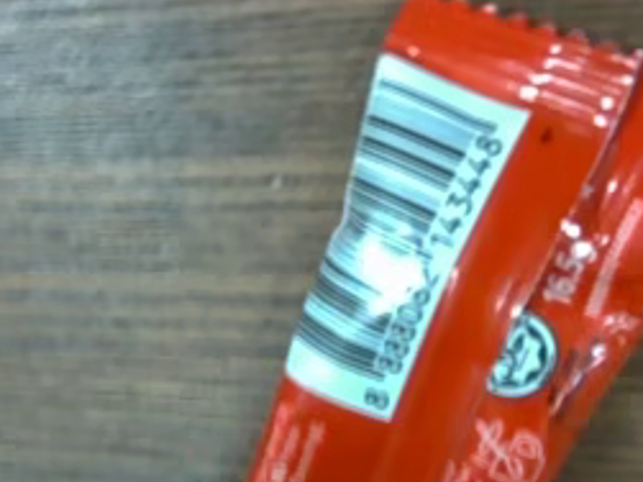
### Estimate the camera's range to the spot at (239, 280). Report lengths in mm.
I'd say 94 millimeters.

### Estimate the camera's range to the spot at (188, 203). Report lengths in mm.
I'd say 94 millimeters.

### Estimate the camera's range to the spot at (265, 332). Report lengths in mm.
I'd say 94 millimeters.

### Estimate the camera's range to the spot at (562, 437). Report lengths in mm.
I'd say 77 millimeters.

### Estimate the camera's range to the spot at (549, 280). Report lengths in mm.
I'd say 74 millimeters.

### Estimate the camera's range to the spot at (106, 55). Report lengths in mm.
I'd say 94 millimeters.

